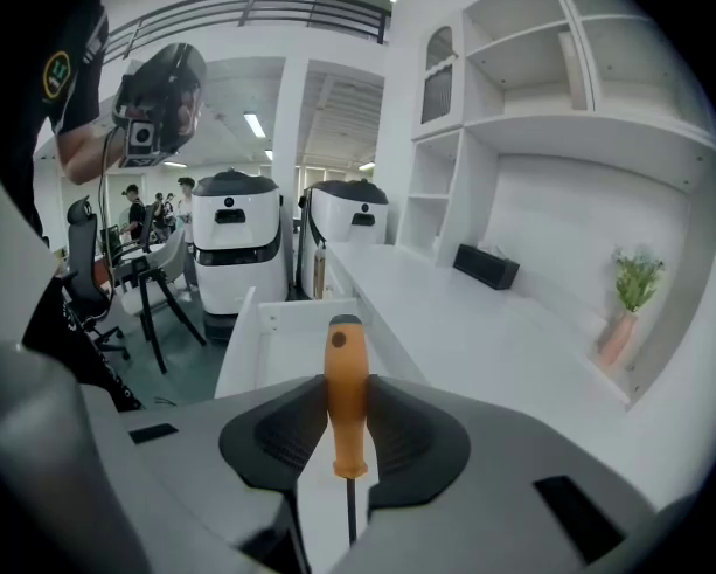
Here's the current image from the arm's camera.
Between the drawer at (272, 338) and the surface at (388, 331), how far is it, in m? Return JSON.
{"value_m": 0.271}
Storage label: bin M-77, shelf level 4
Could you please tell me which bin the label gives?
Bin M-77
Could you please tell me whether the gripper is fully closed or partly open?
The gripper is partly open, with its fingers closed around an object.
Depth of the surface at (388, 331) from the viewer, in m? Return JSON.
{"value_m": 0.273}
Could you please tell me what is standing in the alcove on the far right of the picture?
A pink vase with flowers
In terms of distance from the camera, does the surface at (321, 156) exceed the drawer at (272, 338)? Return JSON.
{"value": true}
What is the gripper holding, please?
An orange-handled screwdriver
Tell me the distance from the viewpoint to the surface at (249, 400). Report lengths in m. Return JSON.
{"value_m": 0.065}
